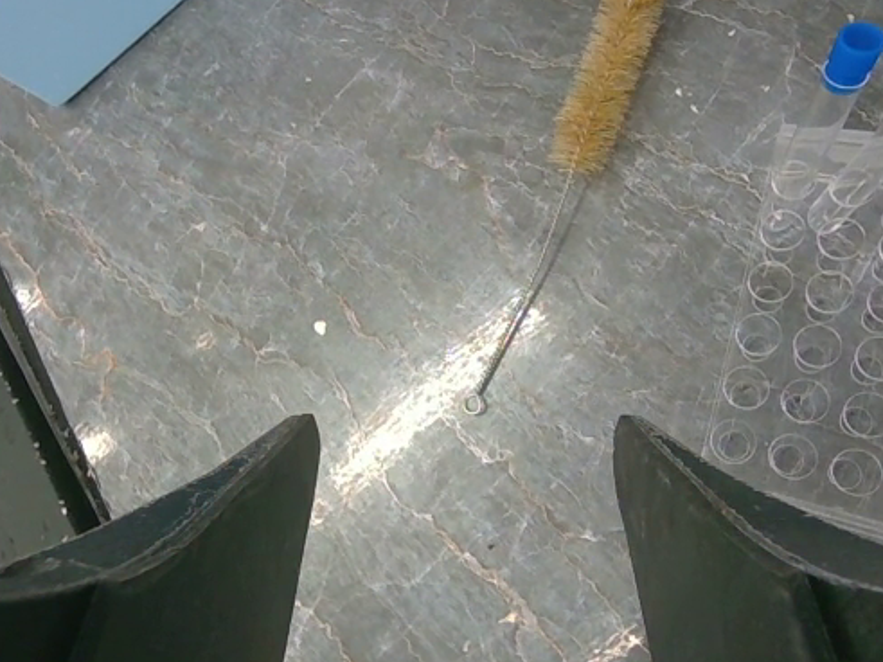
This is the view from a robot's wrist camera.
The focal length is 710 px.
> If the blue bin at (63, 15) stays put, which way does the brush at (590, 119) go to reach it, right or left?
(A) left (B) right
A
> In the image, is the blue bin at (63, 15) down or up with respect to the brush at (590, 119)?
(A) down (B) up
B
